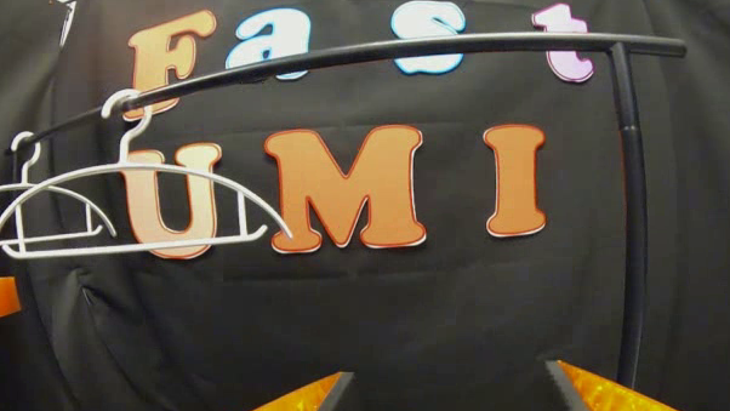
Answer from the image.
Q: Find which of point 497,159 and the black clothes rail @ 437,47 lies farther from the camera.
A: The more distant is point 497,159.
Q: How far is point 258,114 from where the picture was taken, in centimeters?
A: The camera is 93 centimeters from point 258,114.
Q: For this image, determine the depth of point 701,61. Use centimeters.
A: Somewhere near 75 centimeters.
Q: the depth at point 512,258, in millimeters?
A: Depth: 907 millimeters.
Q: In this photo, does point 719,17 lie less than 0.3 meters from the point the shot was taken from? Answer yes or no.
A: No
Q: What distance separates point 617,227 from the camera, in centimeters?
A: It's 88 centimeters away.
